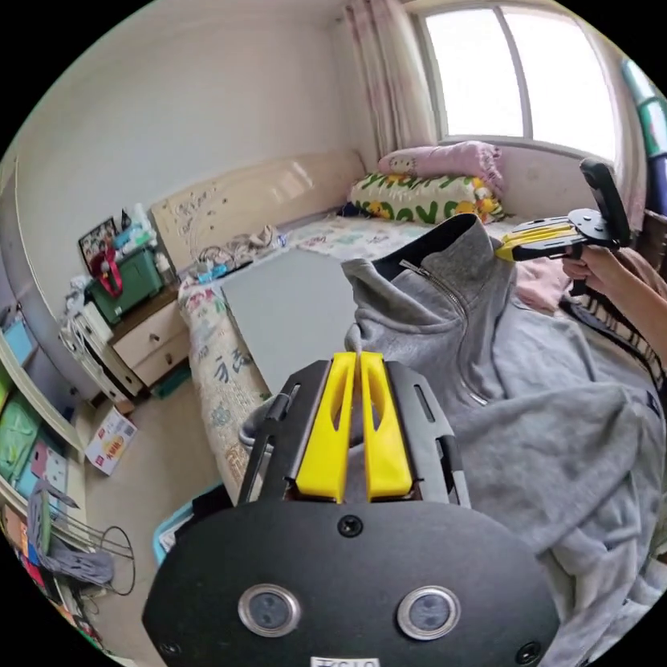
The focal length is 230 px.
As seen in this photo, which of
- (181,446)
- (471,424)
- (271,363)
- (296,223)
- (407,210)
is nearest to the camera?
(471,424)

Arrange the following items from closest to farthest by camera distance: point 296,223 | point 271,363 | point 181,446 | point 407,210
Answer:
point 271,363 → point 181,446 → point 407,210 → point 296,223

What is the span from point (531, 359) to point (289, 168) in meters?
3.53

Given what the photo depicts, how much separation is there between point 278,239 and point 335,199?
5.468 feet

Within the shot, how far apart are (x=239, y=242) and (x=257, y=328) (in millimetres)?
1699

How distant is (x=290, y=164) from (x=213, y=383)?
10.603 ft

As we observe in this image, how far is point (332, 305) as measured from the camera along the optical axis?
980 millimetres

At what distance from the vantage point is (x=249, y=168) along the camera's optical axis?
2.45 metres

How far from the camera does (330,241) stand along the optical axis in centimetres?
189.6

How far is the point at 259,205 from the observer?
8.801 ft

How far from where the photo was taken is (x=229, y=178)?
236.7cm

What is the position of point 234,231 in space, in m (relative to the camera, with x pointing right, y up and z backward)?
(-1.279, 1.306, -2.600)

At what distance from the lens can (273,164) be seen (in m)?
2.60

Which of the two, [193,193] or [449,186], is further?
[193,193]

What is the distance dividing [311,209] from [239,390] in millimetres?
3096

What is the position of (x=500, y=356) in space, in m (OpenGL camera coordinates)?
(0.459, -0.059, -0.511)

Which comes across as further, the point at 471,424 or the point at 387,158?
the point at 387,158

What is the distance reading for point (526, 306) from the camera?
0.65m

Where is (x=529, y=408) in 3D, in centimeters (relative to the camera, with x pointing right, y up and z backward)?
(43.5, -16.2, -36.3)

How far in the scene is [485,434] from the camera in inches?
14.31

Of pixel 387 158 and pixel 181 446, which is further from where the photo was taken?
pixel 387 158

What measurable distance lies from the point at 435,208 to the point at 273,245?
1.61 metres

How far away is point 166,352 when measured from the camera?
1.94m
